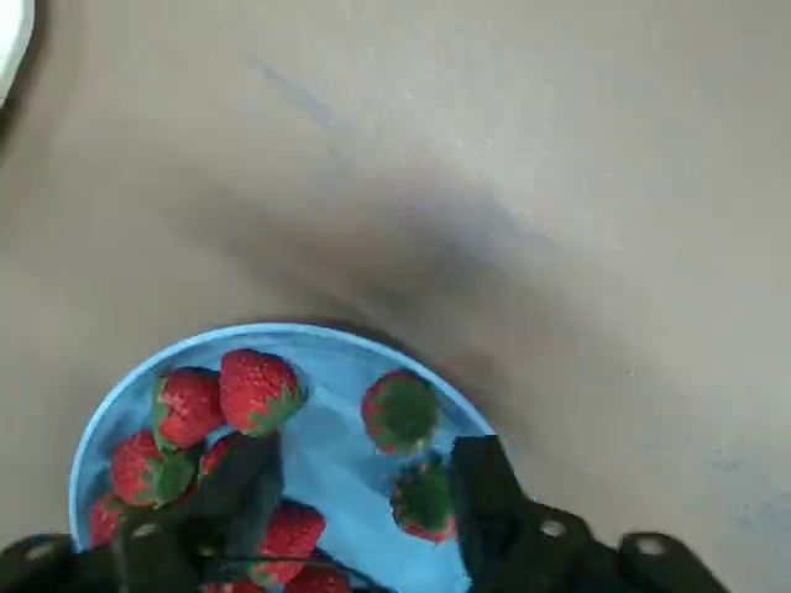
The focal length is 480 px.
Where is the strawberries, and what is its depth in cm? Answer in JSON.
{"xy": [257, 391], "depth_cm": 18.4}
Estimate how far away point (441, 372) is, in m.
0.208
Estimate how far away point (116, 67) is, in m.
0.185
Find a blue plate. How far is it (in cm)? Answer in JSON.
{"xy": [340, 463], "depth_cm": 21.6}
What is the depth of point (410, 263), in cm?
19.7
